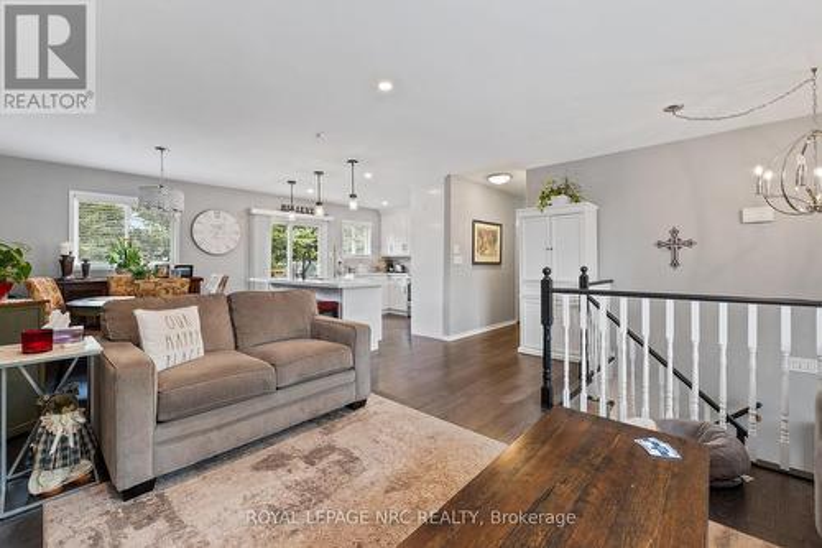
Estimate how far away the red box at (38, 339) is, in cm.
183.7
